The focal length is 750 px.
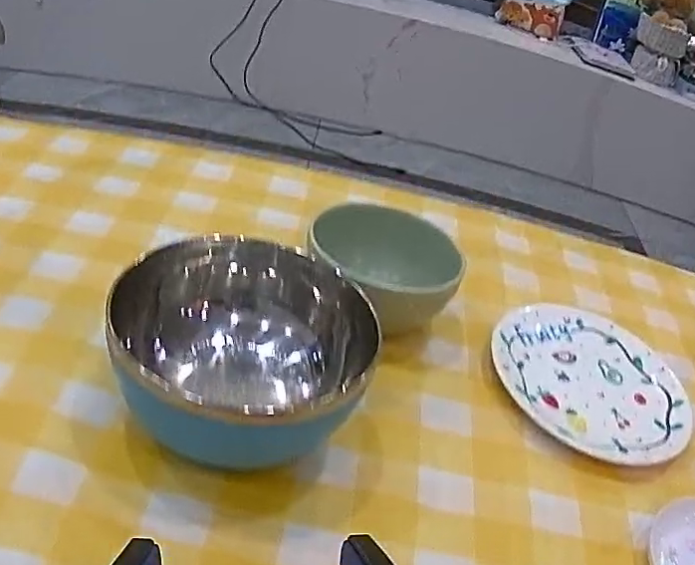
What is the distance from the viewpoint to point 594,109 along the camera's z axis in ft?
5.556

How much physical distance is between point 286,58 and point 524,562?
1.510 metres

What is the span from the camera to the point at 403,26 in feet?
5.355

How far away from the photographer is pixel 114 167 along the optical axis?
562 millimetres

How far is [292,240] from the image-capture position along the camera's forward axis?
0.523m

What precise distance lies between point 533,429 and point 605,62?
153.6 centimetres

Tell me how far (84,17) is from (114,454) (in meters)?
1.569

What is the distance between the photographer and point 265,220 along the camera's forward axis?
0.538m

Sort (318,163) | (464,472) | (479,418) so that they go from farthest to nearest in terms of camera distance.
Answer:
(318,163), (479,418), (464,472)

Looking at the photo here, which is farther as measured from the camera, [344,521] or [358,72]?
[358,72]

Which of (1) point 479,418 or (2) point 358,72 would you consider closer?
(1) point 479,418

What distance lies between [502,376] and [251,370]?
0.521 feet

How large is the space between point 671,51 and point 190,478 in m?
1.769

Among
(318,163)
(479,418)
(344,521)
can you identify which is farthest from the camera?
(318,163)

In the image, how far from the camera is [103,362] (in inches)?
15.09

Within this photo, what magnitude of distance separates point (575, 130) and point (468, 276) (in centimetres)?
133.2

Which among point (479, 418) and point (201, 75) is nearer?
point (479, 418)

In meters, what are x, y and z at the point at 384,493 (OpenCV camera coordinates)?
(0.019, 0.102, 0.355)

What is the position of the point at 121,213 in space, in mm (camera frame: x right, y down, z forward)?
(-157, -51, 509)

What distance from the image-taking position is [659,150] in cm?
172.9

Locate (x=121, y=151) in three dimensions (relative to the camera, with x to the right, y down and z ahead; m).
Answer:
(-0.182, -0.111, 0.589)

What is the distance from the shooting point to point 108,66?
1.697m

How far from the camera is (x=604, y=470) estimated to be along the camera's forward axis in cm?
40.4
